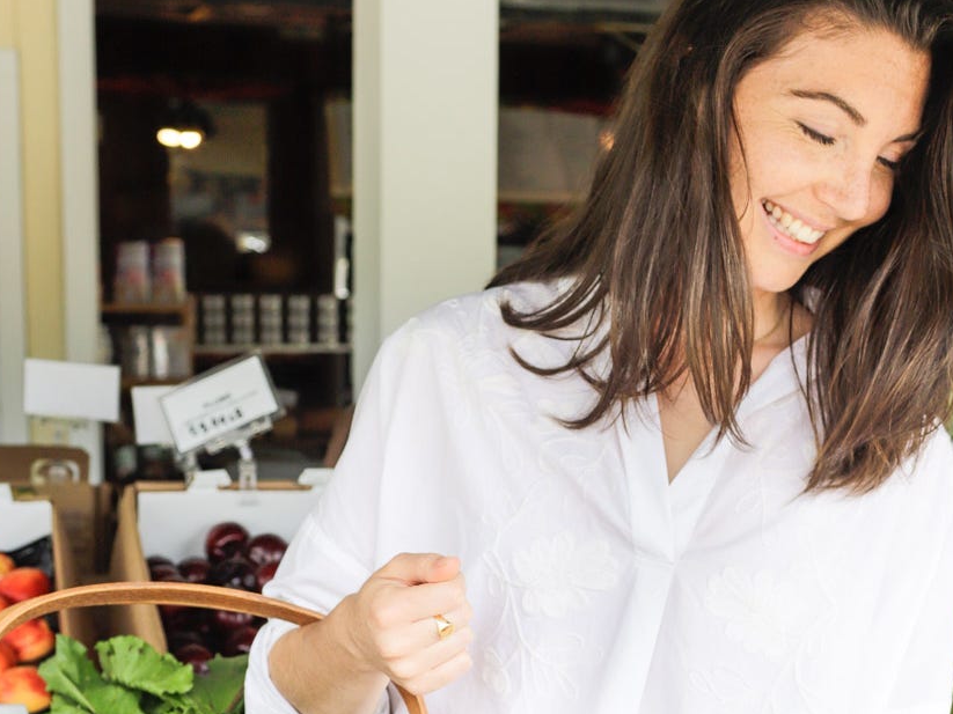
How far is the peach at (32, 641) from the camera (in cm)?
173.4
